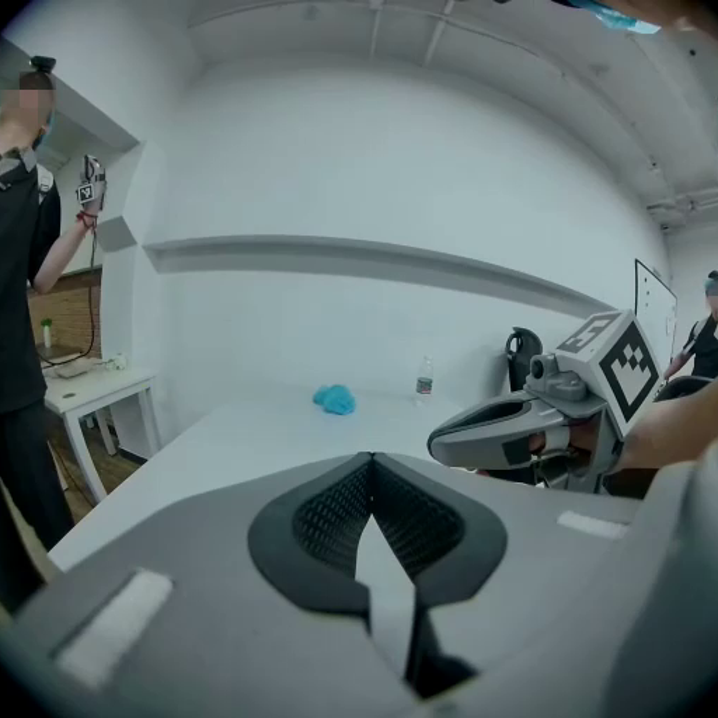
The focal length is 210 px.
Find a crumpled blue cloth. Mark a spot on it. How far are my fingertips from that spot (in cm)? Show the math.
Where the fingertips would meet: at (383, 452), depth ≈ 11.0 cm
Crumpled blue cloth: at (334, 401), depth ≈ 74.9 cm
Ahead = object depth - fingertip depth = 74.9 - 11.0 = 63.9 cm
Right of the fingertips ≈ -13.3 cm
Down from the fingertips ≈ 11.4 cm
Straight-line distance = √(ahead² + right² + down²) = √(63.9² + (-13.3)² + 11.4²) = 66.3 cm
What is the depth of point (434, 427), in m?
0.703
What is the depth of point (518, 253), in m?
0.997
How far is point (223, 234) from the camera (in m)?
0.839
